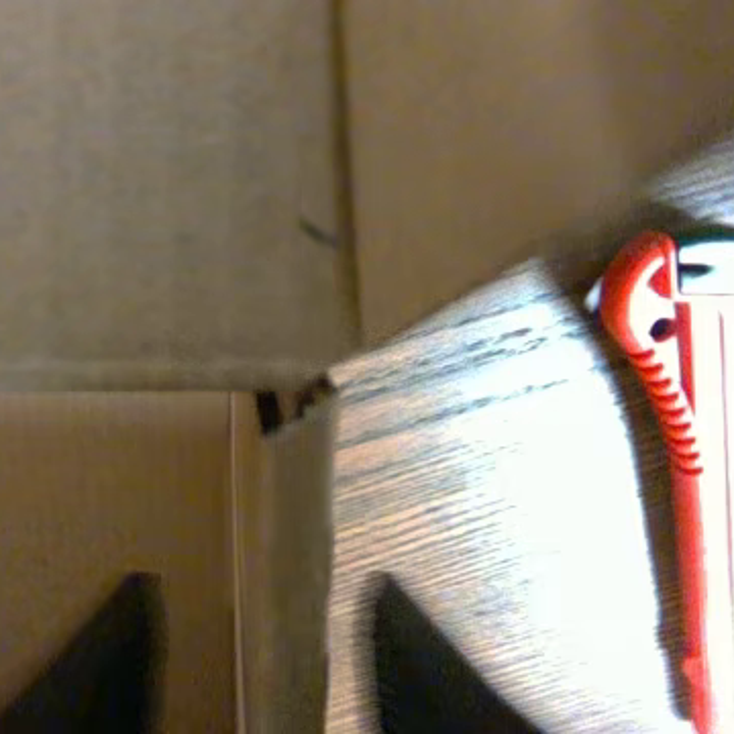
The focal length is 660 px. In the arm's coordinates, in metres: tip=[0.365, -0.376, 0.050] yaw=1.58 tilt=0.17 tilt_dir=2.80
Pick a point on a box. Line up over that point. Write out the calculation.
Box: at (25, 225)
Spot straight below the gripper: (251, 447)
Gap right in the image ≈ -0.046 m
Gap up in the image ≈ 0.048 m
Image right, in the arm's axes = (cos(yaw), sin(yaw)) = (cos(1.58), sin(1.58)) = (-0.009, 1.000)
Image up, in the arm's axes = (-sin(yaw), cos(yaw)) = (-1.000, -0.009)
Move = gap right * image right + gap up * image up = -0.046 * (-0.009, 1.000) + 0.048 * (-1.000, -0.009) = (-0.048, -0.046) m
New position = tip + move = (0.365, -0.376) + (-0.048, -0.046) = (0.317, -0.422) m
Length of the move = sqrt((-0.048)^2 + (-0.046)^2) = 0.066 m
Already lined up (within 0.02 m)? 0.066 >= 0.02, so no
